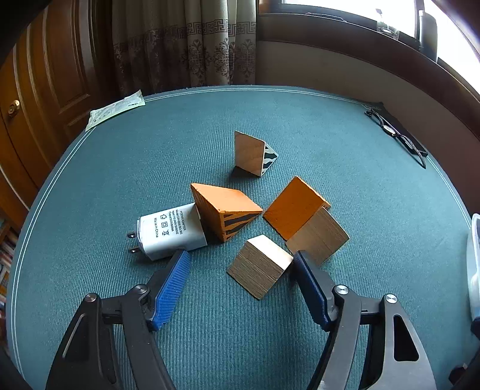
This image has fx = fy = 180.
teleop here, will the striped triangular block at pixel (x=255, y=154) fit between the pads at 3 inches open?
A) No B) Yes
B
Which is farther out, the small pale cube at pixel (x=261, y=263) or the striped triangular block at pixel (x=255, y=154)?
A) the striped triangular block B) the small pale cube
A
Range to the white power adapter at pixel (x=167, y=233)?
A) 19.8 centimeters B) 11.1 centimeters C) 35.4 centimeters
B
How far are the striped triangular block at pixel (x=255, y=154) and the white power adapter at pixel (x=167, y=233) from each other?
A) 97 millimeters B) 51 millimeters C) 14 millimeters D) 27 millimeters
A
